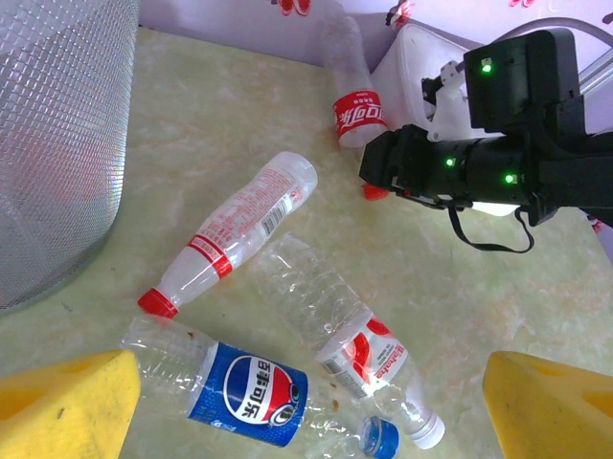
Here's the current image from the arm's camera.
Need to know if the red-capped bottle seen at (240, 230) is further from the camera than the Pepsi bottle seen at (244, 392). Write 1 for yes and 0 for no.
1

Camera-wise, pixel (151, 98) or pixel (344, 420), which is closer?
Pixel (344, 420).

how far away is the Pepsi bottle seen at (244, 392) from the red-capped bottle seen at (240, 230)
A rough figure will do.
132 mm.

depth from camera for the crushed bottle seen at (359, 355)
A rough figure will do.
315 mm.

Find the distance between pixel (11, 112) and the camera. A rough figure will do.
128 mm.

